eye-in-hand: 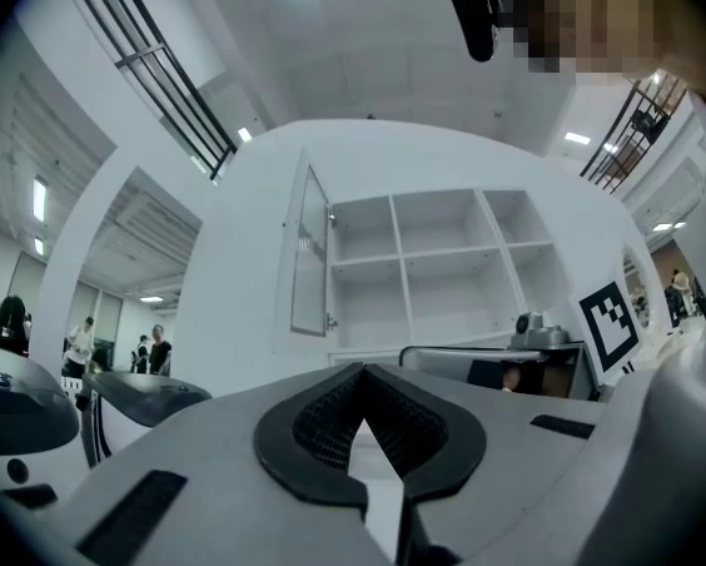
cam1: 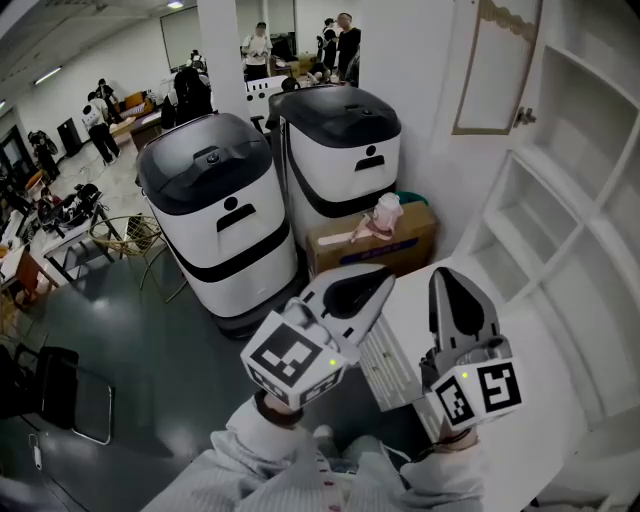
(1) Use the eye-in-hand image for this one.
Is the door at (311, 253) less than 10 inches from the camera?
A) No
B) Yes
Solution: A
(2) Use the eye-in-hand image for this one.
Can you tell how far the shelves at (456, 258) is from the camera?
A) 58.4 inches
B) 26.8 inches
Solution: B
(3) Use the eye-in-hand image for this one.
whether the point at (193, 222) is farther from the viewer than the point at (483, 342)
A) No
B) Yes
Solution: B
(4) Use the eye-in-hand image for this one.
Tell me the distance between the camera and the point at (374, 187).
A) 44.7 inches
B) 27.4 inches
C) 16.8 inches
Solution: A
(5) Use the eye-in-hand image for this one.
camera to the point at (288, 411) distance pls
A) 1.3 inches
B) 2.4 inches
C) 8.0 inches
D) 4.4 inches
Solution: B
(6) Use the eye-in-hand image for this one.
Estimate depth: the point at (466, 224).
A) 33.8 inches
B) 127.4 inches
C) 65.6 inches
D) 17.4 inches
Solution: A
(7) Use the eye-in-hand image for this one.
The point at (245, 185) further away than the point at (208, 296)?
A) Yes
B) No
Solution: A
